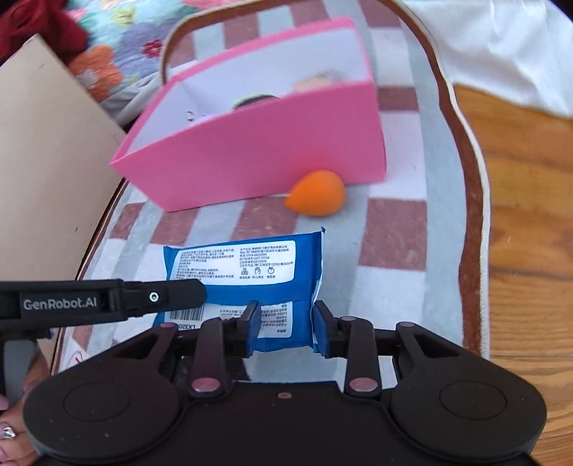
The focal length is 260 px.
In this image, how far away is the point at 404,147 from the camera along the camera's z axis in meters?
0.262

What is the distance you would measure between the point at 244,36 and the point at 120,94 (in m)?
0.296

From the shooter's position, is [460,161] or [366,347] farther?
[460,161]

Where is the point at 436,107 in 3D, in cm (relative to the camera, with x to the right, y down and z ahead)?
(19.8, -18.2, 27.0)

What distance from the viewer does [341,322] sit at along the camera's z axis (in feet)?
0.341

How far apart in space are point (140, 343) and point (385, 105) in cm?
37.0

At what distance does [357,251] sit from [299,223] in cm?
6.9

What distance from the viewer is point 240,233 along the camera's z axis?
293 mm

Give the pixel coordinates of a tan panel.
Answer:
[47,201]

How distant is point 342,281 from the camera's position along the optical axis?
0.729 ft

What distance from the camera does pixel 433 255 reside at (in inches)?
7.84

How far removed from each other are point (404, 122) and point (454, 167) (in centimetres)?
9.3

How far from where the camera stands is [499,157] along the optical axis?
0.212 metres

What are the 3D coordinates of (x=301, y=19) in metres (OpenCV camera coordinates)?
(0.029, -0.380, 0.322)

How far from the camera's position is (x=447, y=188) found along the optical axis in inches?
8.66

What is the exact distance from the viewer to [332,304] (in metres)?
0.217

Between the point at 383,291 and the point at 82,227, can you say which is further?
the point at 82,227

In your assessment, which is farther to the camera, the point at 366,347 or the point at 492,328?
the point at 492,328
